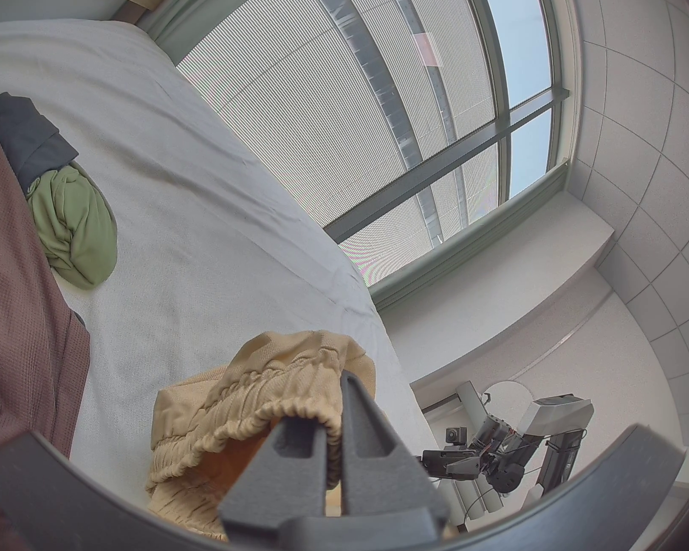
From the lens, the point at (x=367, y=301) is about 1396 millimeters away.
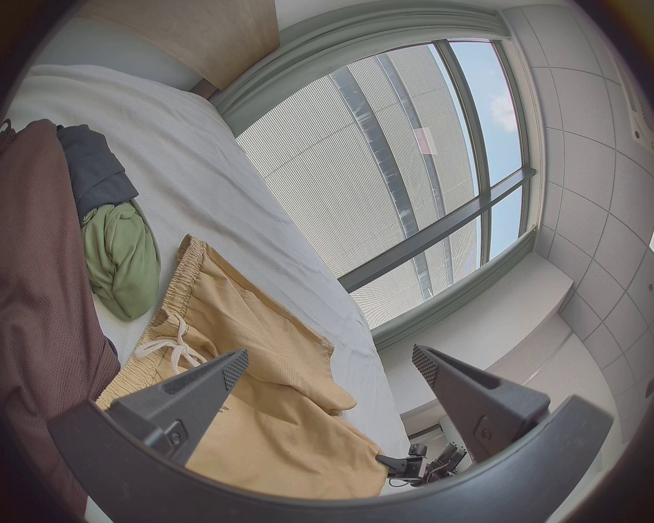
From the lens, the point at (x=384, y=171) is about 1126 millimeters away.
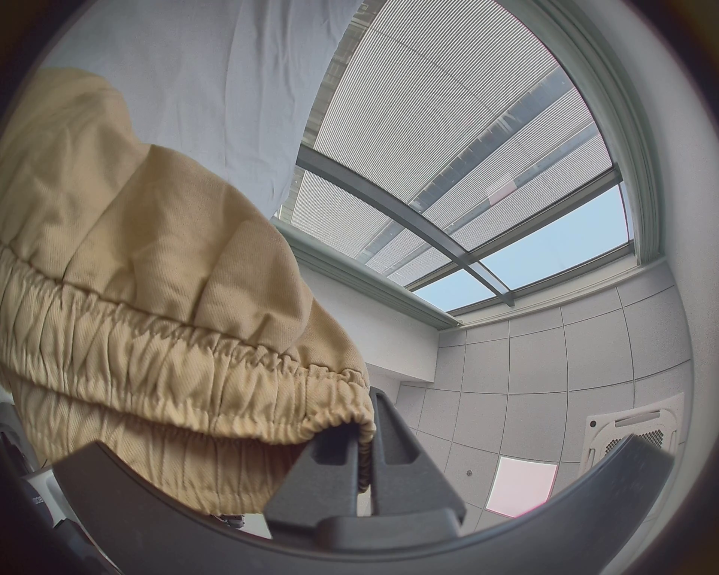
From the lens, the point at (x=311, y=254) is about 1952 millimeters away.
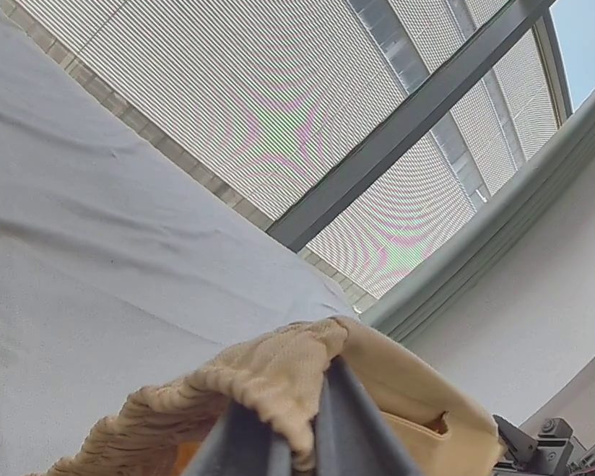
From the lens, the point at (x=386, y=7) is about 1222 millimeters away.
